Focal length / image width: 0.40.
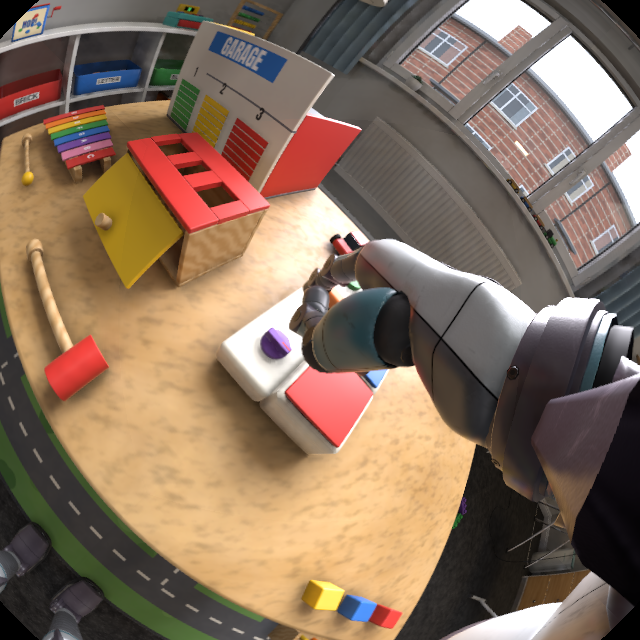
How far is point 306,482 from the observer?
27.1 centimetres

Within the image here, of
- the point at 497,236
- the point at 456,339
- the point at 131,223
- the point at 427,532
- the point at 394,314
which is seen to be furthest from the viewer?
the point at 497,236

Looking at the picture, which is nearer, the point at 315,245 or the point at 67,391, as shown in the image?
the point at 67,391

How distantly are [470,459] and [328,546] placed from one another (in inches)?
15.98

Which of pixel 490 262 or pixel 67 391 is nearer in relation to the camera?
pixel 67 391

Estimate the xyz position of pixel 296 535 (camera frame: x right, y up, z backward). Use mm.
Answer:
(-28, -255, -228)

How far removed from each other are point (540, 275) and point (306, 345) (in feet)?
5.08

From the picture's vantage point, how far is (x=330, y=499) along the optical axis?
27.3 cm

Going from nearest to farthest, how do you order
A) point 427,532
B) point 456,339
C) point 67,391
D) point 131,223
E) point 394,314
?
1. point 456,339
2. point 394,314
3. point 67,391
4. point 131,223
5. point 427,532

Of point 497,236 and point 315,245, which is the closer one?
point 315,245

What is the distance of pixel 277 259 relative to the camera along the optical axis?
41.4 centimetres

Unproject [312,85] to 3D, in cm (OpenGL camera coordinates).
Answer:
(-1.1, 34.4, -26.5)

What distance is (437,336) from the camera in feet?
0.25

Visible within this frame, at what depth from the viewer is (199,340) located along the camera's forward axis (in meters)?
0.28

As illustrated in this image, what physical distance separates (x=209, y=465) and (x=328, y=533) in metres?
0.17

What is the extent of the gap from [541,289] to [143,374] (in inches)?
66.50

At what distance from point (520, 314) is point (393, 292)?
51 mm

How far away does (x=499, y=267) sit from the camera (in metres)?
1.10

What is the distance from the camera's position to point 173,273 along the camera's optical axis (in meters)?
0.29

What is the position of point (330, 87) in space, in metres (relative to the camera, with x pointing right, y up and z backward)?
(0.064, 1.422, -1.114)

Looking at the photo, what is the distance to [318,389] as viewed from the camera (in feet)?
0.87

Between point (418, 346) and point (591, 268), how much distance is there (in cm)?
172.2

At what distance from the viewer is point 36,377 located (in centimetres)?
14.7
